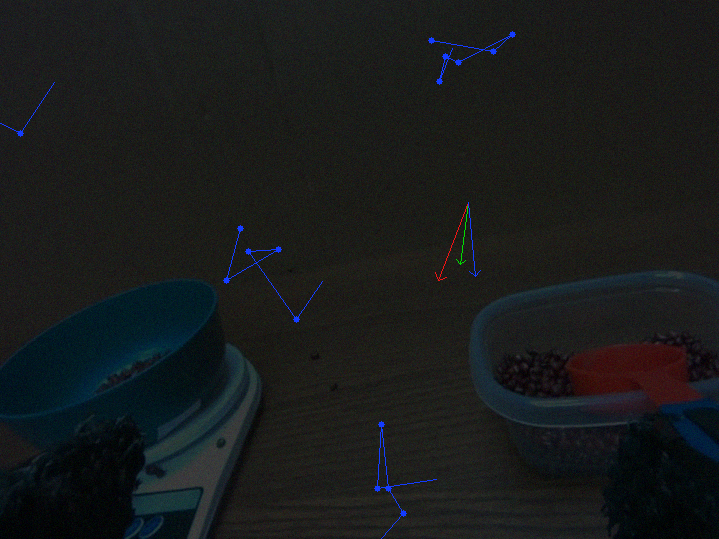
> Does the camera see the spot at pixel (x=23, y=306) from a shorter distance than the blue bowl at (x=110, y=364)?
no
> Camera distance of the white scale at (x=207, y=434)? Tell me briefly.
Around 36.7 cm.
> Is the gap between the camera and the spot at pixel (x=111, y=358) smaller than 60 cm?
yes
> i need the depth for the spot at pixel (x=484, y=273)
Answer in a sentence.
The spot at pixel (x=484, y=273) sits about 52.7 cm away.
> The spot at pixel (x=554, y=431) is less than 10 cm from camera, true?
no
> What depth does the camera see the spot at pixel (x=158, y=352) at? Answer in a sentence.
Its depth is about 45.2 cm.
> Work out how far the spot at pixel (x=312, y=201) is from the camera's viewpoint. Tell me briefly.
Roughly 62.1 cm from the viewpoint.
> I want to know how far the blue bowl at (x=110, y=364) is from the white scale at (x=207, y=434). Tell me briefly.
Around 13.9 cm, point to point.
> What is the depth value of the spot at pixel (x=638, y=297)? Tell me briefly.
About 31.6 cm.
